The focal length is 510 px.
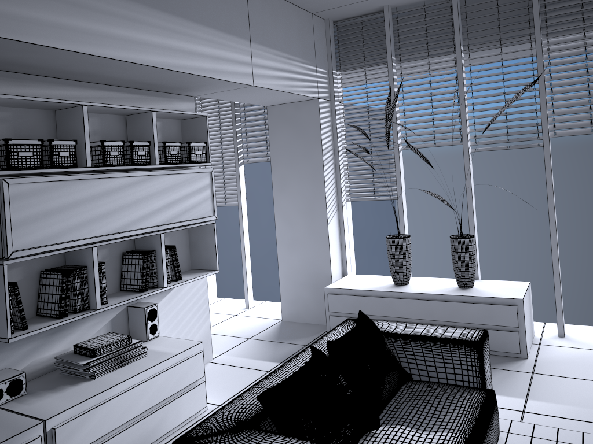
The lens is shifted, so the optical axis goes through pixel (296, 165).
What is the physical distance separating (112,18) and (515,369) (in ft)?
11.6

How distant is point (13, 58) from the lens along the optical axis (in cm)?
265

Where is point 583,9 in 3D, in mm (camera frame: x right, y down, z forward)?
(2353, -1280, 4185)

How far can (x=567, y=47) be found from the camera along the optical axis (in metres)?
4.25

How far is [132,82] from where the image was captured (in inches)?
139

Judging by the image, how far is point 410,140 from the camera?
493cm

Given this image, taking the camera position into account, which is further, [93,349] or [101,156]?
[101,156]

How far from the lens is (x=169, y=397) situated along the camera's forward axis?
3085 mm

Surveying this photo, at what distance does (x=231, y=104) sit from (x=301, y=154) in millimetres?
1252

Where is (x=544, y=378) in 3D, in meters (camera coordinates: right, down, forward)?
(1.68, 1.45, 3.46)

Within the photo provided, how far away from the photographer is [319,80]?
5.02 m

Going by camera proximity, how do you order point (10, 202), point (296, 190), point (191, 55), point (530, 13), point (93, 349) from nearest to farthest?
1. point (10, 202)
2. point (93, 349)
3. point (191, 55)
4. point (530, 13)
5. point (296, 190)

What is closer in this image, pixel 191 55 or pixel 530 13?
pixel 191 55

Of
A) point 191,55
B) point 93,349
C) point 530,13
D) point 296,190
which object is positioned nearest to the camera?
point 93,349

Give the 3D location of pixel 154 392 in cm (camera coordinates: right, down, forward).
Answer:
(-82, 132, 295)

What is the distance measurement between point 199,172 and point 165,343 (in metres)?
1.22

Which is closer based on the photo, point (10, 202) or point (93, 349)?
point (10, 202)

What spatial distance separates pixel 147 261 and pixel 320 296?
6.96 feet

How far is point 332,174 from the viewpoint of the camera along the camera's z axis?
5134 mm

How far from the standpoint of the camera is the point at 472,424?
7.73 feet

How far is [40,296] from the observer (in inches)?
116

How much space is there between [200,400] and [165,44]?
2281mm

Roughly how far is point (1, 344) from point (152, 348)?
0.88m
